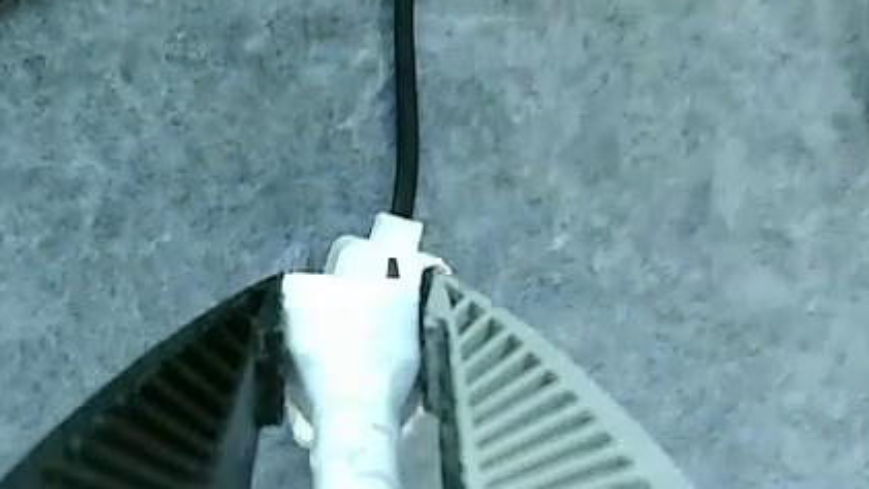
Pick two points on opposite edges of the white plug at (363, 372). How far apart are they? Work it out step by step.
True span ≈ 1.7 cm
Edge pixels: (292, 360), (416, 382)
Span in pixels = √((416 - 292)² + (382 - 360)²) = 126 px
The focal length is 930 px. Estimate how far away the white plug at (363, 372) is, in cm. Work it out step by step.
Depth = focal length · true span / span in pixels = 930 · 1.7 / 126 = 12.5 cm
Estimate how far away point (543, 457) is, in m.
0.095
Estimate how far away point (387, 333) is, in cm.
13.2
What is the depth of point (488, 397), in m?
0.106
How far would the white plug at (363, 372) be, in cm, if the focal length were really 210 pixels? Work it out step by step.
Depth = focal length · true span / span in pixels = 210 · 1.7 / 126 = 2.8 cm
